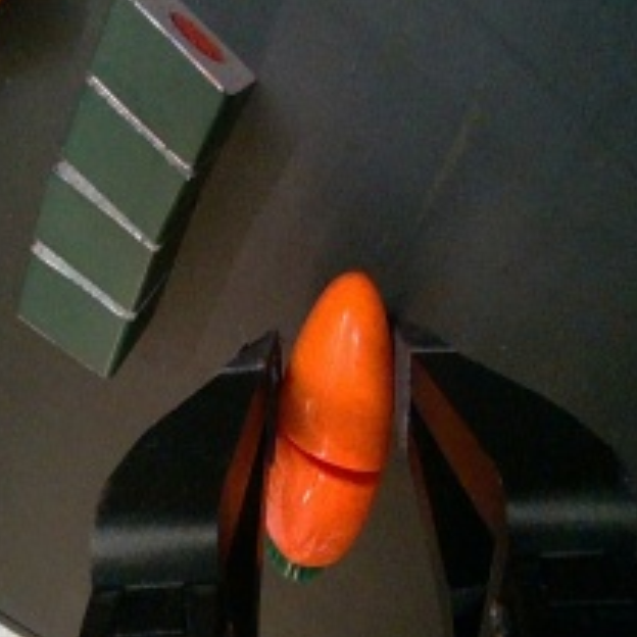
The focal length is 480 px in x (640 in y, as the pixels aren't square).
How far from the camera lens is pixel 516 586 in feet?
0.24

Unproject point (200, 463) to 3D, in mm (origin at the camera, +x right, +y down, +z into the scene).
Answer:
(-20, 18, 80)

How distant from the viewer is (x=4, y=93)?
15.4 centimetres

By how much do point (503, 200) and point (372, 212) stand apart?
4.0 cm

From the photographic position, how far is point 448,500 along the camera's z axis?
4.46 inches

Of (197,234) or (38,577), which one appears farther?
(38,577)

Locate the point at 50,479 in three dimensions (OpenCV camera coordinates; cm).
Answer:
(-11.4, 5.1, 20.4)

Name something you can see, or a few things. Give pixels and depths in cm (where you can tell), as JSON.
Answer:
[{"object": "dark green ribbed block", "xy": [133, 176]}, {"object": "black table", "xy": [558, 176], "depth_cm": 14.1}, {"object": "carrot", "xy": [332, 421]}]

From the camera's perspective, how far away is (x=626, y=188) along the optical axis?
0.14 metres

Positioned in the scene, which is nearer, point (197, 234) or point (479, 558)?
point (479, 558)

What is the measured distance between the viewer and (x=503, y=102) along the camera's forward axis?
0.14 meters

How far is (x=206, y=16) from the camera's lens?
0.453 ft

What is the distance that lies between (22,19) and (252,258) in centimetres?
9.2

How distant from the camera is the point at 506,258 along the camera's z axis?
0.15 m

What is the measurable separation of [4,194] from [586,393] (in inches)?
8.12

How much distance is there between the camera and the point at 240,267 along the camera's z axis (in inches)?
6.40

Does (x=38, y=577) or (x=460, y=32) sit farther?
(x=38, y=577)

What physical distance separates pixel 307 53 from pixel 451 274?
68 mm
